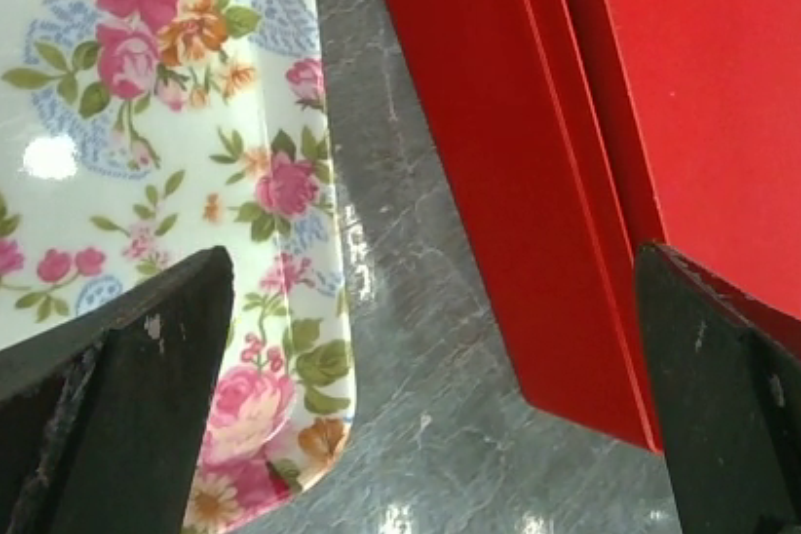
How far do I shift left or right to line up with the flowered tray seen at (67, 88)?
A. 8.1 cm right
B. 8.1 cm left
B

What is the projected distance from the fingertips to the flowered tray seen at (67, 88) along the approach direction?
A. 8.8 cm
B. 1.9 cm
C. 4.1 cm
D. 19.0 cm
C

